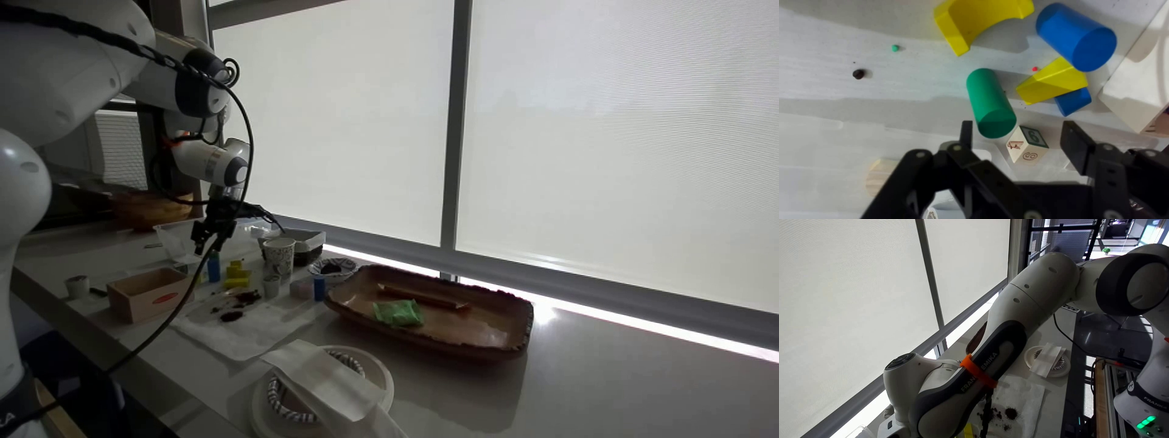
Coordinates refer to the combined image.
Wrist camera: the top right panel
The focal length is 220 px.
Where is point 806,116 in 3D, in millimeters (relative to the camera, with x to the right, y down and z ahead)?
(-146, 6, 193)

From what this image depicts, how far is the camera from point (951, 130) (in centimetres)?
23.2

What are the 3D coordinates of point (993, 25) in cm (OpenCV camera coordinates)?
(1.4, -6.7, 17.5)

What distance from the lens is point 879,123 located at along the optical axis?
0.210 meters

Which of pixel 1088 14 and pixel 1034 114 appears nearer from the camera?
pixel 1088 14

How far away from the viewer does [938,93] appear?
8.01 inches

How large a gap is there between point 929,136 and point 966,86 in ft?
0.226

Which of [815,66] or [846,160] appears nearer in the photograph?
[815,66]

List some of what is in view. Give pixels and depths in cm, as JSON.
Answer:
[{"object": "yellow block", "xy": [1052, 80], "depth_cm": 20.2}, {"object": "green block", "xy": [992, 103], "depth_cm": 15.6}, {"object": "letter block", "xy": [1027, 146], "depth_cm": 22.6}, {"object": "large blue cylinder", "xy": [1075, 37], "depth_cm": 13.6}]

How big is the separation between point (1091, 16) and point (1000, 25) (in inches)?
3.12

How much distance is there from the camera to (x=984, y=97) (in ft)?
0.539

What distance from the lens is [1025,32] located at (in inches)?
7.24

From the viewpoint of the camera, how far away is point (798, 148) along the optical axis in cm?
21.2

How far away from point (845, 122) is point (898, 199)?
5.90 inches

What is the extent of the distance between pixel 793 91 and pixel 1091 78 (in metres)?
0.267

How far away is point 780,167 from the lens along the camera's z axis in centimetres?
22.1

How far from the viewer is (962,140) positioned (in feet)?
0.436
